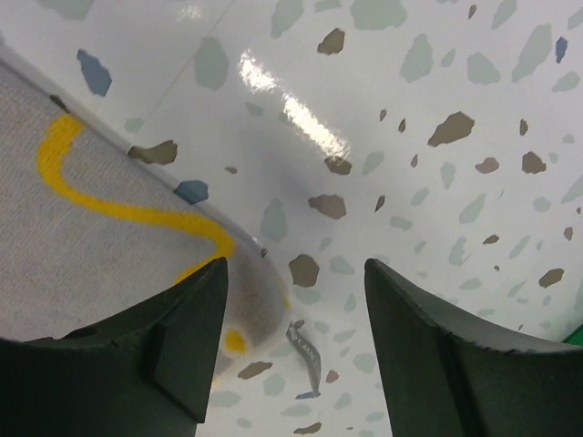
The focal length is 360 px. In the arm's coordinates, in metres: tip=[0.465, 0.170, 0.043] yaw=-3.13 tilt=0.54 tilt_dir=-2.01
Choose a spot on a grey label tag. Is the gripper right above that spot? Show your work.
Grey label tag: pixel (306, 350)
Going straight down, the gripper lands at: (279, 236)
Gap right in the picture ~ 0.015 m
Gap up in the picture ~ -0.077 m
Picture right, in the arm's axes = (cos(yaw), sin(yaw)) = (cos(-3.13), sin(-3.13)) = (-1.000, -0.012)
Picture up, in the arm's axes = (-sin(yaw), cos(yaw)) = (0.012, -1.000)
Move = gap right * picture right + gap up * picture up = 0.015 * (-1.000, -0.012) + (-0.077) * (0.012, -1.000) = (-0.016, 0.077) m
Goal = tip + move = (0.465, 0.170) + (-0.016, 0.077) = (0.449, 0.247) m
Distance to move = sqrt((-0.016)**2 + 0.077**2) = 0.079 m
Lined up (within 0.02 m)? 0.079 >= 0.02, so no
